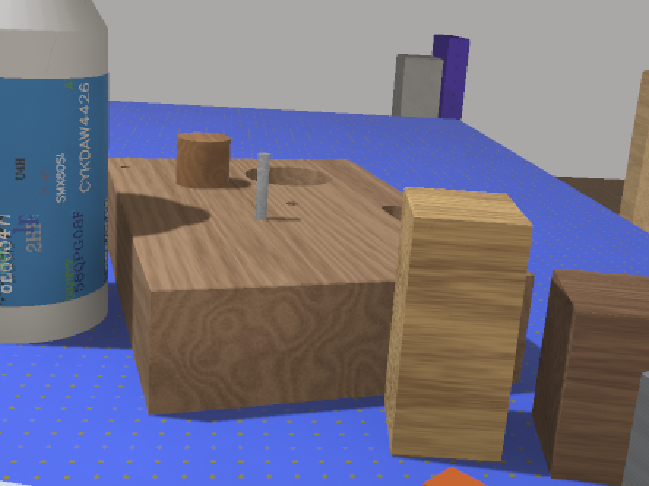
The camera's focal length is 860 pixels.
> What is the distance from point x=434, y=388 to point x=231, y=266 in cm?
8
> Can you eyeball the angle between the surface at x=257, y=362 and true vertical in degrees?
0
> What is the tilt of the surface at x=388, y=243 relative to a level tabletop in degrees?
0
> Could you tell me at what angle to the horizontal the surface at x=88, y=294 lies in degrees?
89
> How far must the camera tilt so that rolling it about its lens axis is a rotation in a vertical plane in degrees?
17
